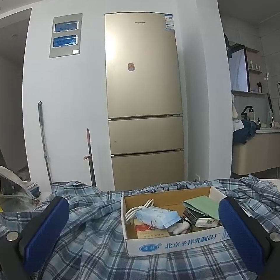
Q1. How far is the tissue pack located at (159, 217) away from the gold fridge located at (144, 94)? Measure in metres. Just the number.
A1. 1.02

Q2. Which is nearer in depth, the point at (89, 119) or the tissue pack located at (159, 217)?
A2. tissue pack located at (159, 217)

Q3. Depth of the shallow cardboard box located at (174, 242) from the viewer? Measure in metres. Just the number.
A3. 0.26

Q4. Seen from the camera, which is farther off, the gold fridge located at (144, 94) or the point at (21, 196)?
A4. gold fridge located at (144, 94)

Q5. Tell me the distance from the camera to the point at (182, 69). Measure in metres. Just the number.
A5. 1.74

